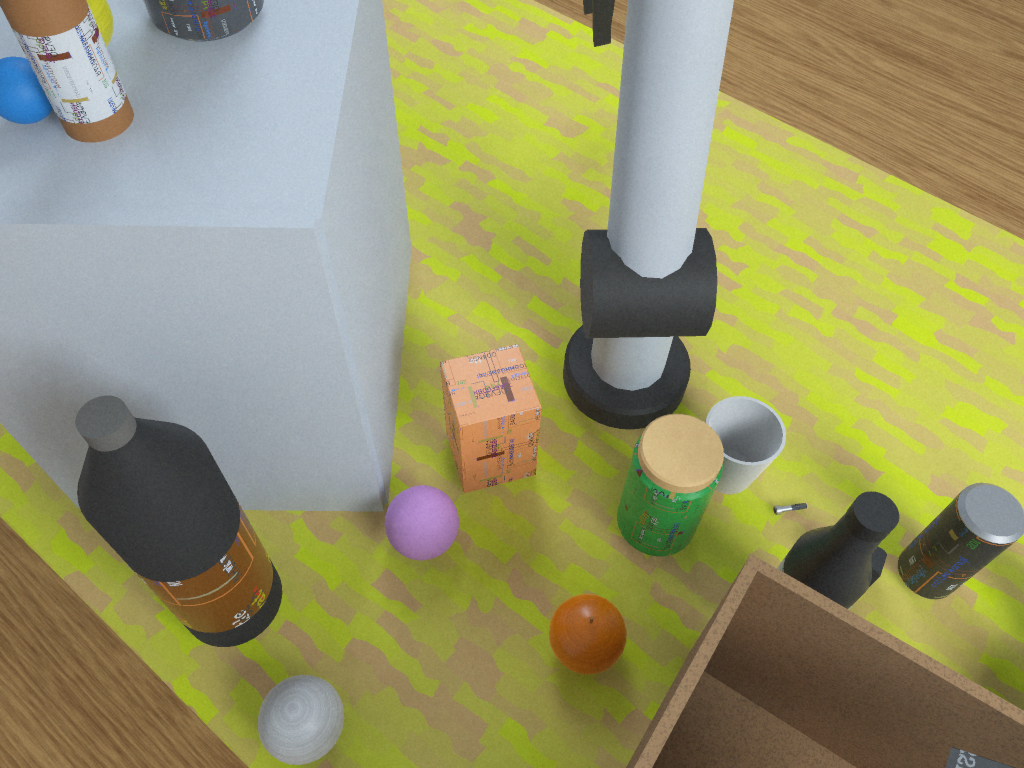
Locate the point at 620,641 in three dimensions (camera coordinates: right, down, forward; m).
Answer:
(0.089, 0.211, 0.716)

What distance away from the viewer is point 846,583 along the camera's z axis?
63.0 cm

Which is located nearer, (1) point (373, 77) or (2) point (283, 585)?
(1) point (373, 77)

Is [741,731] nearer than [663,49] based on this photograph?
No

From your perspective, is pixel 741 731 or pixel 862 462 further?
pixel 862 462

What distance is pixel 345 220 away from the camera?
0.591 metres

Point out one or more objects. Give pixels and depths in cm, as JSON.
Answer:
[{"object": "ball", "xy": [421, 522], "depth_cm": 75.4}, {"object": "bottle", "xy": [175, 522], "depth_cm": 56.7}]

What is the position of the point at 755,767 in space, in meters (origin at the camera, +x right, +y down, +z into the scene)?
(0.197, 0.310, 0.705)

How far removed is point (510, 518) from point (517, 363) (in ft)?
0.511

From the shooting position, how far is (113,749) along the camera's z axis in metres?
1.529

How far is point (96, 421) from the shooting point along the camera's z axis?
0.518m

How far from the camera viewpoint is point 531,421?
0.763 m

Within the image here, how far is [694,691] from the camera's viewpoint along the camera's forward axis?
29.05 inches

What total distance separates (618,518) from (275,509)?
0.323 metres

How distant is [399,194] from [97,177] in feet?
1.284

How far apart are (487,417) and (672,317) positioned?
18.2 centimetres

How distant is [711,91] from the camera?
644 millimetres

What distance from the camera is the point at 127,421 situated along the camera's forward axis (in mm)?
522
